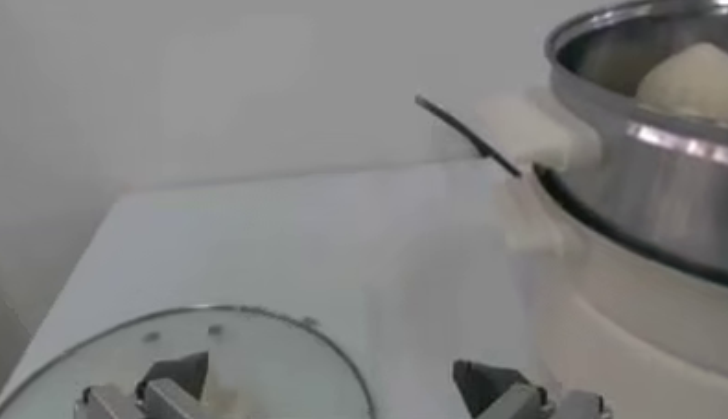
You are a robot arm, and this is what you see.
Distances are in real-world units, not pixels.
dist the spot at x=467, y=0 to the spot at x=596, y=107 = 38.4 cm.
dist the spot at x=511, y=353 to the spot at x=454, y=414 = 7.6 cm.
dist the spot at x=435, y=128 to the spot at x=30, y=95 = 48.3 cm.
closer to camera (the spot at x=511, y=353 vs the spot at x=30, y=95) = The spot at x=511, y=353.
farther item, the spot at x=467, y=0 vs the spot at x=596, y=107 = The spot at x=467, y=0.
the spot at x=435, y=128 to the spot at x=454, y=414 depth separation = 31.1 cm.
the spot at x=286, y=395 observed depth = 43.5 cm.
